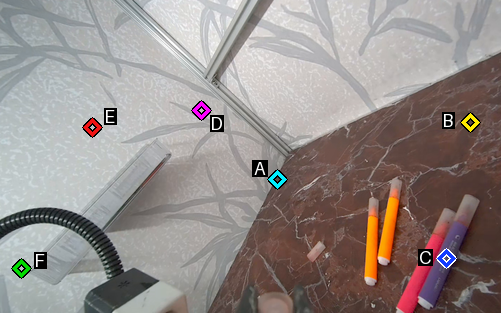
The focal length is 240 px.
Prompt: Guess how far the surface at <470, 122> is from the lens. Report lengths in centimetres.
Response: 33.6 cm

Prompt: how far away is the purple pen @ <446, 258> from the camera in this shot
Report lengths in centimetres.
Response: 24.7 cm

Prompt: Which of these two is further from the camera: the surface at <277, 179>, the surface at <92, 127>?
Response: the surface at <277, 179>

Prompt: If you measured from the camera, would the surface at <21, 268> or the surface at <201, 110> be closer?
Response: the surface at <21, 268>

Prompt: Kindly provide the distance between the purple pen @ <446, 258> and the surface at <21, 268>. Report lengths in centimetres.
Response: 81.5 cm

